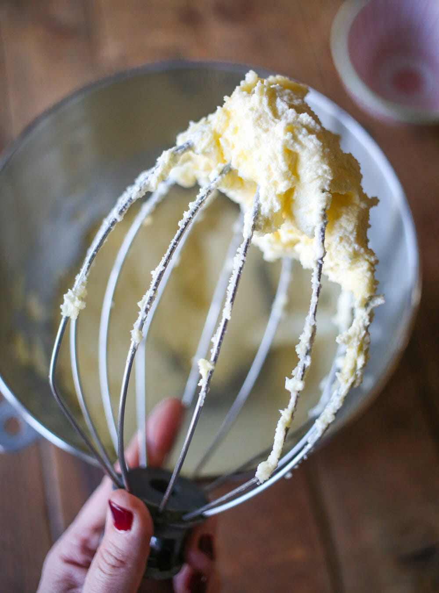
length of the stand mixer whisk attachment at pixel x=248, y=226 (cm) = 17.4
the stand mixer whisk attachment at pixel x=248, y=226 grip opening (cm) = 9.8
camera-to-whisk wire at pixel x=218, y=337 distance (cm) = 23.2
